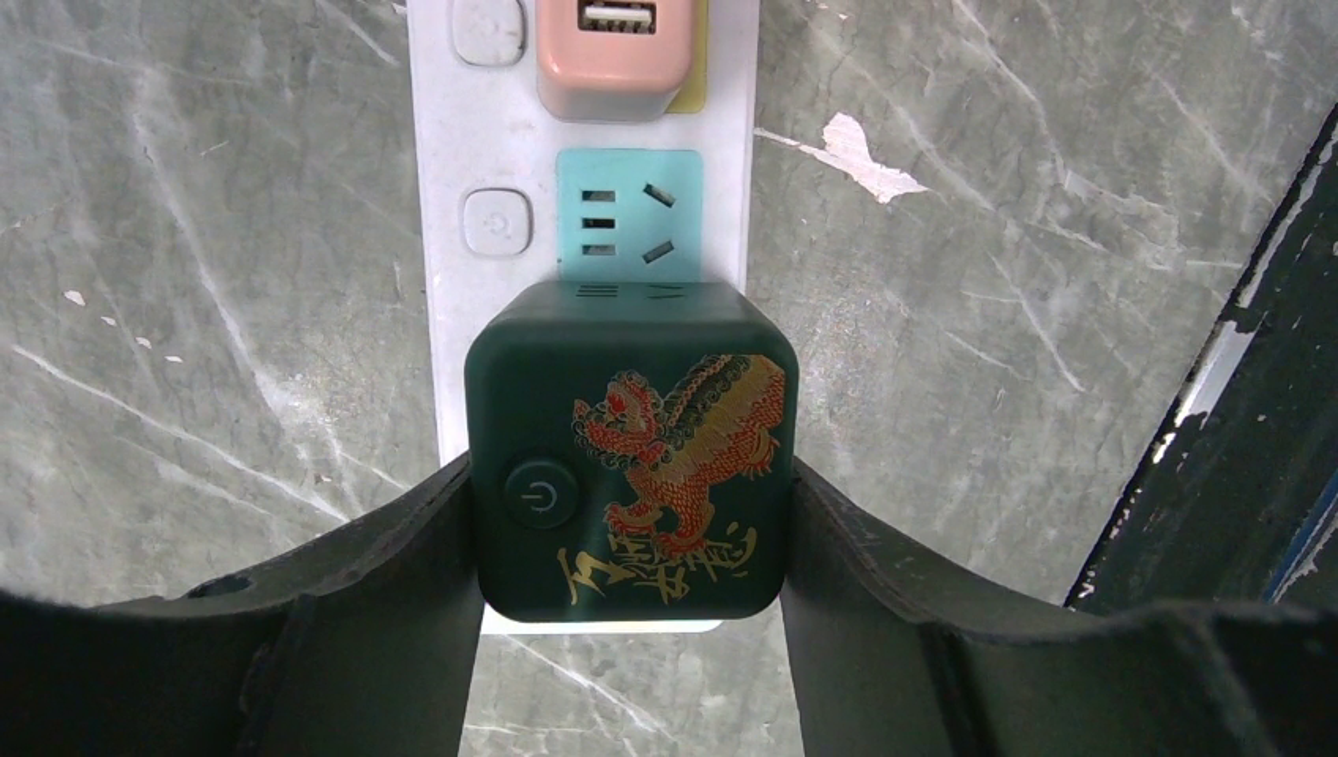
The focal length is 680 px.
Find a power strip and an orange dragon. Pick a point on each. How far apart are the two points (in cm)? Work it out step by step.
Power strip: pixel (494, 141), depth ≈ 15.4 cm
Orange dragon: pixel (680, 440), depth ≈ 11.3 cm
Offset across the image ≈ 7.6 cm
Depth offset = 15.4 - 11.3 = 4.1 cm
Straight-line distance = sqrt(offset across the image^2 + depth offset^2) = sqrt(7.6^2 + 4.1^2) = 8.6 cm
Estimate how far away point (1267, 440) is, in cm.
21.6
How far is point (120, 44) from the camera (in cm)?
17.4
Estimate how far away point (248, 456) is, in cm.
20.6
